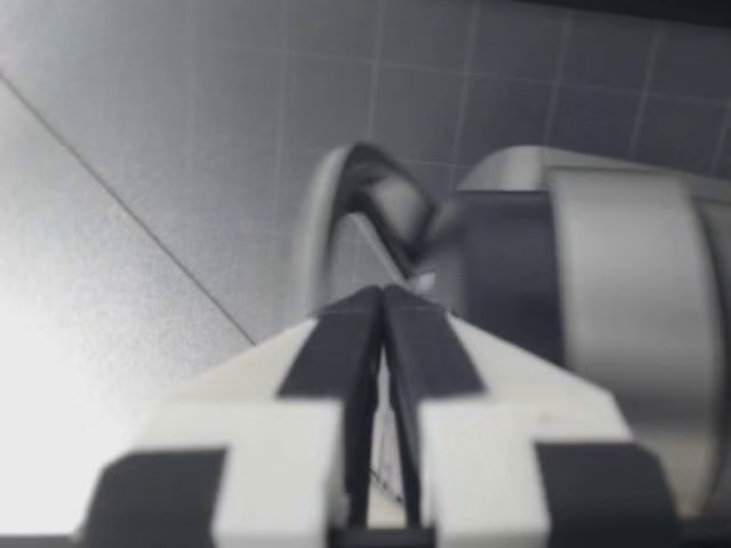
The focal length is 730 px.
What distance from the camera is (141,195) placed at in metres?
0.406

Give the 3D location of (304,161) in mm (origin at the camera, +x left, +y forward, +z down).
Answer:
(46, 396, -59)

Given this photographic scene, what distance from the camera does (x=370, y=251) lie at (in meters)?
0.413

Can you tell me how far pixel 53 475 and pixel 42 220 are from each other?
16.9 cm

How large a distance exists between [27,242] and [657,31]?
0.364 meters

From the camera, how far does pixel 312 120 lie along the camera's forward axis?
0.389 metres

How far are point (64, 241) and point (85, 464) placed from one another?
148 millimetres

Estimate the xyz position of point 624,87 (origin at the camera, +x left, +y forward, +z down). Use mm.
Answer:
(-124, 385, -97)

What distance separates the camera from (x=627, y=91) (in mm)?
386

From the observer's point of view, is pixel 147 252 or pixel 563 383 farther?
pixel 147 252

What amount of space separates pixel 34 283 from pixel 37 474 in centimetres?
13.1

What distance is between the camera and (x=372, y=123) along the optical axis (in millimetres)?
389

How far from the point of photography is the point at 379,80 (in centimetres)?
38.1

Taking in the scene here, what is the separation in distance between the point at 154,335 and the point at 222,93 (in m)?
0.149

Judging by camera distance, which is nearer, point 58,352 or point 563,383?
point 563,383

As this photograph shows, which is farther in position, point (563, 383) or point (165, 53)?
point (165, 53)

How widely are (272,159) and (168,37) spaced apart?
0.082 metres

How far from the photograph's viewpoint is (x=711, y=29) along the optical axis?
37.5 centimetres

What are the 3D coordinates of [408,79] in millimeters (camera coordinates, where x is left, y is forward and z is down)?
(-10, 380, -100)

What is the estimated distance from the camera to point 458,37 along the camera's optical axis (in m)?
0.372

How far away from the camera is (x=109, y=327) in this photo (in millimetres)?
432
